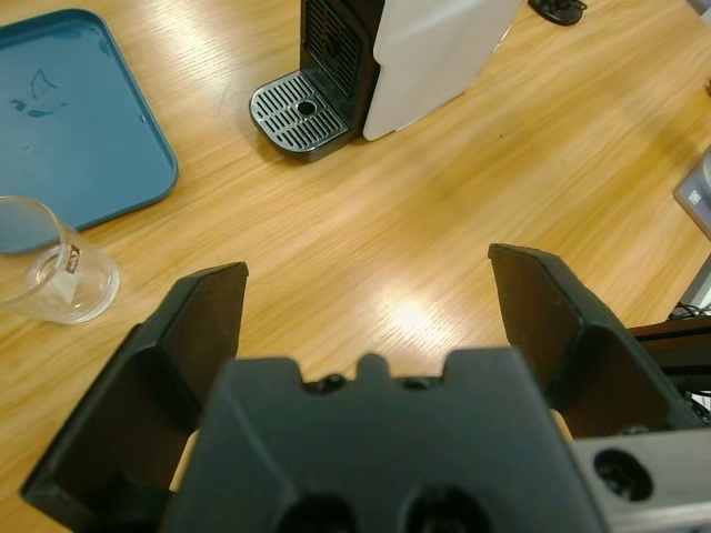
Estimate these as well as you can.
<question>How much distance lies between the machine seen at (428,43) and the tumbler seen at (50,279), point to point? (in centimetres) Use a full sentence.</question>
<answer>The straight-line distance between the machine seen at (428,43) and the tumbler seen at (50,279) is 32.2 cm.</answer>
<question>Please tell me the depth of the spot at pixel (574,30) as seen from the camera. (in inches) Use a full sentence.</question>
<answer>In this image, the depth of the spot at pixel (574,30) is roughly 20.1 in.</answer>
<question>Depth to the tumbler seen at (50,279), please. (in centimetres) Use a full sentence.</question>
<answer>The camera is separated from the tumbler seen at (50,279) by 19.0 cm.</answer>
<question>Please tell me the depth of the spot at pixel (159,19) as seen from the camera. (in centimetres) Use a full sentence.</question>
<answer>The distance between the lens and the spot at pixel (159,19) is 34.9 cm.</answer>
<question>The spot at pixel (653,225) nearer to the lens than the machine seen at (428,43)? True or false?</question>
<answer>false</answer>
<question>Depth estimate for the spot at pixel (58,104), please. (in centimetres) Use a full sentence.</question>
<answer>The z-distance from the camera to the spot at pixel (58,104) is 29.9 cm.</answer>
